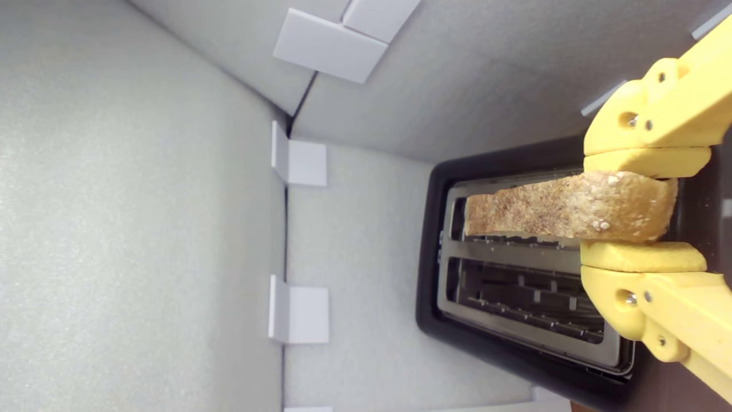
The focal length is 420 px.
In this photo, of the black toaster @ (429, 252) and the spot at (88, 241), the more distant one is the black toaster @ (429, 252).
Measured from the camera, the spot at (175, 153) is 42.3 centimetres away.
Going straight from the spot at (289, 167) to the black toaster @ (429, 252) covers 23.1 centimetres.
